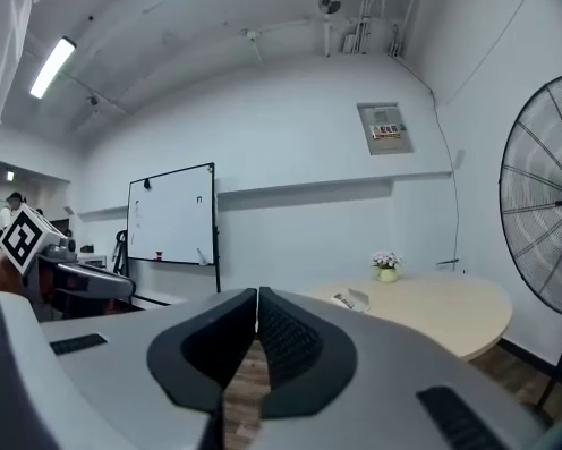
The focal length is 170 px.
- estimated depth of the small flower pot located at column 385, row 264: 0.93 m
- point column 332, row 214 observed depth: 1.55 m
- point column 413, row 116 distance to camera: 1.33 m
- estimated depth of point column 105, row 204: 1.78 m
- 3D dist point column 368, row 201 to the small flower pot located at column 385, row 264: 0.77 m
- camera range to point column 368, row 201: 1.52 m
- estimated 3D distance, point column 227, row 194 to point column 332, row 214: 1.01 m
